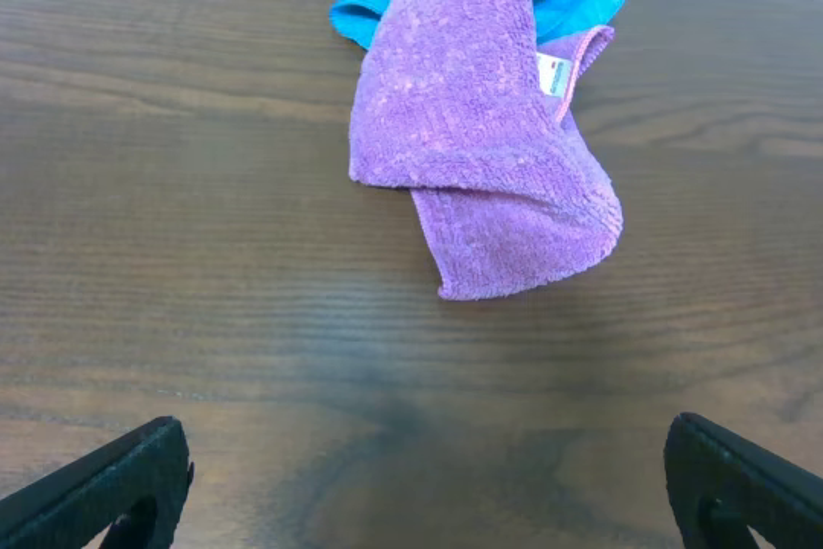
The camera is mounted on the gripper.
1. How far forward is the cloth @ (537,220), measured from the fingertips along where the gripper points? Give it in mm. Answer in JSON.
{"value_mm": 142}
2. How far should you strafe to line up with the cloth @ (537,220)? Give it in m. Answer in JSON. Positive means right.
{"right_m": 0.052}
